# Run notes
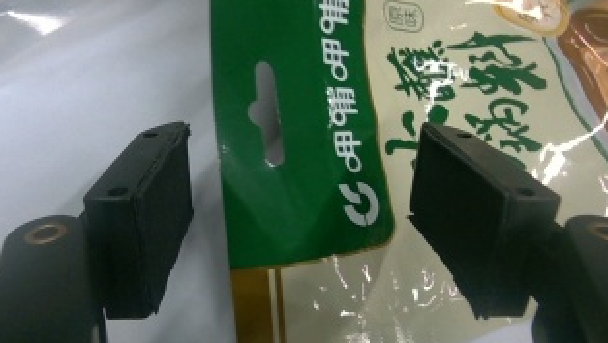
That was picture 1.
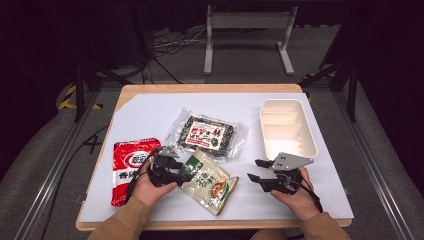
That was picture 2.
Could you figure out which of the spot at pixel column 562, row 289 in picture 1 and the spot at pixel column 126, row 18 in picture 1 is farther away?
The farther one is the spot at pixel column 126, row 18 in picture 1.
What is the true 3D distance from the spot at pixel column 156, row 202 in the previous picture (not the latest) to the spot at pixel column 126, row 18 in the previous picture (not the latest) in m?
I get 0.070 metres.
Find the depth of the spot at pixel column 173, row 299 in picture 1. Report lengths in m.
Its depth is about 0.101 metres.
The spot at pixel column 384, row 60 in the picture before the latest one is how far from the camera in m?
About 0.126 metres.
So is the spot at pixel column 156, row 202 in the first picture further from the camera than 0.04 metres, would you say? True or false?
true
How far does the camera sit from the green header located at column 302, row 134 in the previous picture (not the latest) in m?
Close to 0.105 metres.
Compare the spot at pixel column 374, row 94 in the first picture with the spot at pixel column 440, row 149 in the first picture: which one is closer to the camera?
The spot at pixel column 440, row 149 in the first picture is closer.
